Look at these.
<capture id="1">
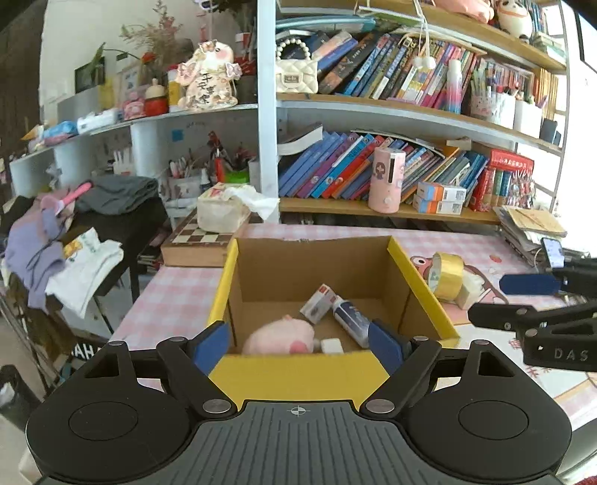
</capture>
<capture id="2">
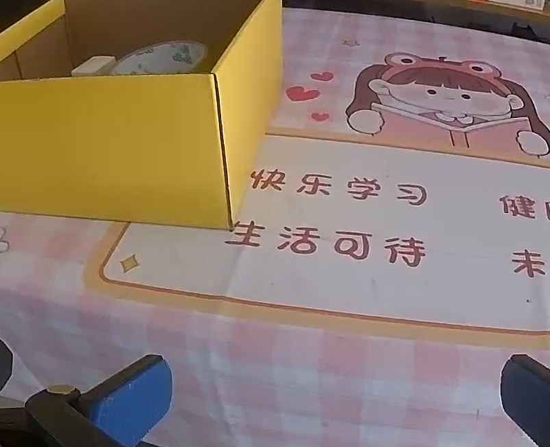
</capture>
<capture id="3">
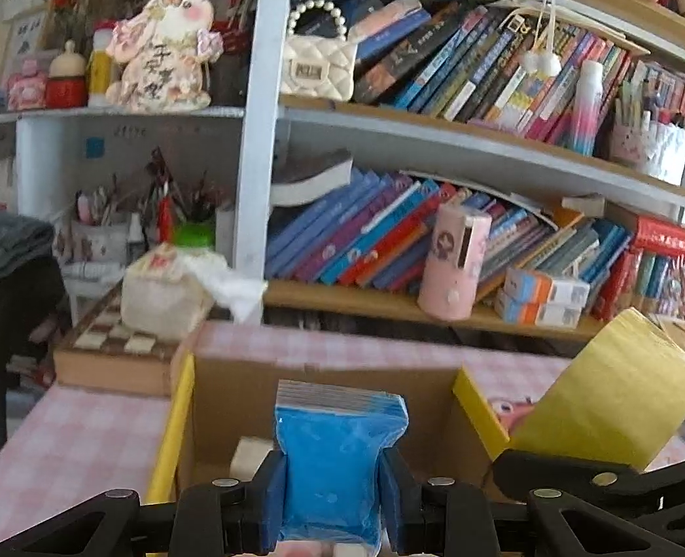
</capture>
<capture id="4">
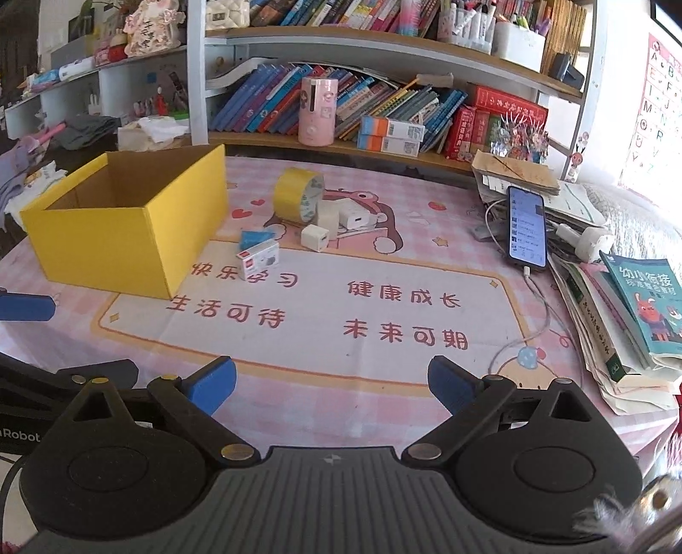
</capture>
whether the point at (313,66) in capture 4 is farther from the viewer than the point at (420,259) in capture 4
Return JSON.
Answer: {"result": true}
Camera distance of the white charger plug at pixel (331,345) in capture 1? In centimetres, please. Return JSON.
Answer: {"result_cm": 34.0}
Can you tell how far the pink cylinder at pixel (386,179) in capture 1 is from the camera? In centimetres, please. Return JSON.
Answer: {"result_cm": 65.2}
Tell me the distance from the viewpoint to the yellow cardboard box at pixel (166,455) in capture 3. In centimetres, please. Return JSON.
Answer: {"result_cm": 26.5}
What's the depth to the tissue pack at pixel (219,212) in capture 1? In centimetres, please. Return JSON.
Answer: {"result_cm": 52.5}
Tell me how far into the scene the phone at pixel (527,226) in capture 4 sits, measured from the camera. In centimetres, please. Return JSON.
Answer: {"result_cm": 45.1}
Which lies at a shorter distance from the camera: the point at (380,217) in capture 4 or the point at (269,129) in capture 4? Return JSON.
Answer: {"result": "point at (380,217) in capture 4"}
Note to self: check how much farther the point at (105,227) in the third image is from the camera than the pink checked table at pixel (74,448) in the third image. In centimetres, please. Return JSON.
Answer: {"result_cm": 40.4}
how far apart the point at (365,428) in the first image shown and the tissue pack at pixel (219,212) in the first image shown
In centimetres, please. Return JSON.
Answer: {"result_cm": 52.0}
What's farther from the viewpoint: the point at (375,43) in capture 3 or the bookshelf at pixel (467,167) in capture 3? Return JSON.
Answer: {"result": "bookshelf at pixel (467,167) in capture 3"}
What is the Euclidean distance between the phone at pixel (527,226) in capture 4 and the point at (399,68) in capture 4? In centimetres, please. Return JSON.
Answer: {"result_cm": 59.5}
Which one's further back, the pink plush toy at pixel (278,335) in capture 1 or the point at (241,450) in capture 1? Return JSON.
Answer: {"result": "pink plush toy at pixel (278,335) in capture 1"}
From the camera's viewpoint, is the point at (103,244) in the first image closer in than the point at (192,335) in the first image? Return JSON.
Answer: {"result": false}
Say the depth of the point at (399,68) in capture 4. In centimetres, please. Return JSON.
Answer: {"result_cm": 72.9}
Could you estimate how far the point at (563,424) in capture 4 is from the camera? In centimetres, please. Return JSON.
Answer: {"result_cm": 5.4}
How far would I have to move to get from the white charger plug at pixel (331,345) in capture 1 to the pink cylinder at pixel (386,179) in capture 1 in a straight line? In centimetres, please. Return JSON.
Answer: {"result_cm": 47.1}
